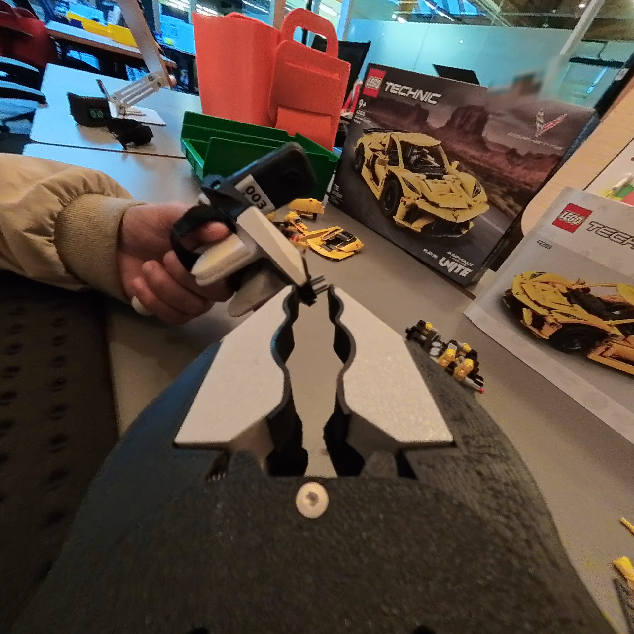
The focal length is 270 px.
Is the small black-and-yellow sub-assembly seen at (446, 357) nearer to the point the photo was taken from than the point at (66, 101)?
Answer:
yes
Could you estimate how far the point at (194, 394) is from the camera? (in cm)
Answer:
7.5 cm
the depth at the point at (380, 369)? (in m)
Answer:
0.083 m
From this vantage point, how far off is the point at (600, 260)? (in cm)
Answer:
28.5 cm
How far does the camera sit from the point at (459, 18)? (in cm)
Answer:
350.2 cm
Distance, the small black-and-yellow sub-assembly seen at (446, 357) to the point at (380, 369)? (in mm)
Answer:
173 mm
